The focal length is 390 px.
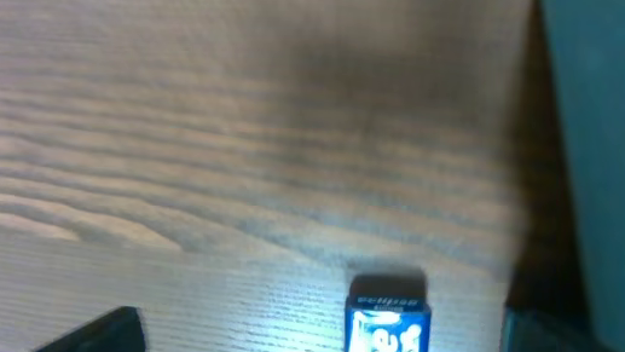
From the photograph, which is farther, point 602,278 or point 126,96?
point 126,96

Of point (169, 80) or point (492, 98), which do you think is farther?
point (169, 80)

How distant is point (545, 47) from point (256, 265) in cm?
17.9

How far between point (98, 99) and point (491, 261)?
224 millimetres

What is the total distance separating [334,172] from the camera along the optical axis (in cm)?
20.0

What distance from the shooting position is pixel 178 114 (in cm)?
21.3

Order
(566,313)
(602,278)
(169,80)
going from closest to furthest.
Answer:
(602,278)
(566,313)
(169,80)

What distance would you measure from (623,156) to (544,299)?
0.081 meters

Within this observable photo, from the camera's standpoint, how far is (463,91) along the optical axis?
19.1cm

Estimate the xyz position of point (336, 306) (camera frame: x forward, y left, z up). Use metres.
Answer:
(0.198, -0.012, -0.067)

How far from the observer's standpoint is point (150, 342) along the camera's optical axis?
21.2 centimetres

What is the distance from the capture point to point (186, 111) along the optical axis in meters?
0.213

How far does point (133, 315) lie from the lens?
3.63 inches

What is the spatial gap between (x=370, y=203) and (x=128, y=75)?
0.147 metres

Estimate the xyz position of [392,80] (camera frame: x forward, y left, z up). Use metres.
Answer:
(0.197, -0.040, 0.048)

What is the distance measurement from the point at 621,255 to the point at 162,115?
0.692 ft

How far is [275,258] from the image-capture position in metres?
0.203

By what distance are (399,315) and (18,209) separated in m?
0.217

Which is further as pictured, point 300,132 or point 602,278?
point 300,132

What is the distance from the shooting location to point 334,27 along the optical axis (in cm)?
20.2

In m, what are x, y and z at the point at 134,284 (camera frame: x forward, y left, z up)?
(0.214, 0.097, -0.059)

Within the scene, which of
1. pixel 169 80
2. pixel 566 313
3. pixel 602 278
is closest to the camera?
pixel 602 278

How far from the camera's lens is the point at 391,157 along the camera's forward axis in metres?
0.196
